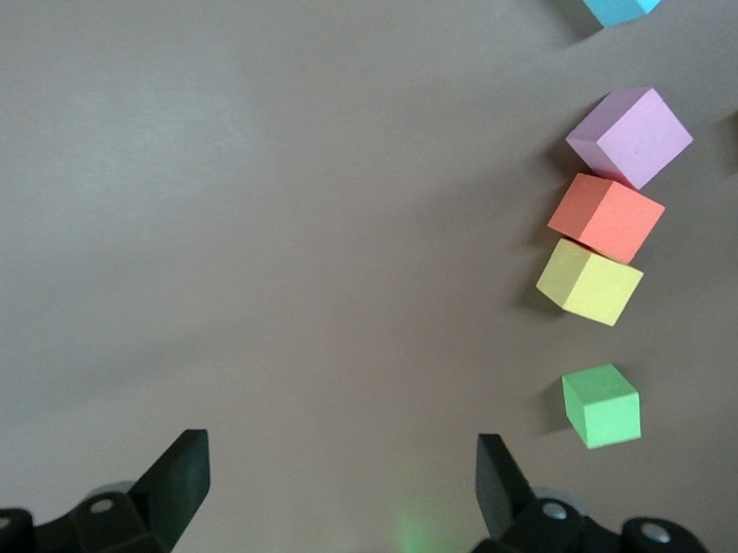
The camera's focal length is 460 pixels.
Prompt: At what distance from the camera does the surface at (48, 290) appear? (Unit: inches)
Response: 18.2 in

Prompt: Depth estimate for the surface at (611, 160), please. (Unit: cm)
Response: 39.4 cm

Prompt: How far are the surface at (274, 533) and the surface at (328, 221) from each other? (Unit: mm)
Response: 425 mm

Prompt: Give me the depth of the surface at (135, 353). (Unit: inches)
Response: 19.4 in

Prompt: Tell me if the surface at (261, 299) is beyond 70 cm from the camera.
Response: no

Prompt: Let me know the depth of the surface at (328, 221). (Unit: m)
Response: 0.457 m

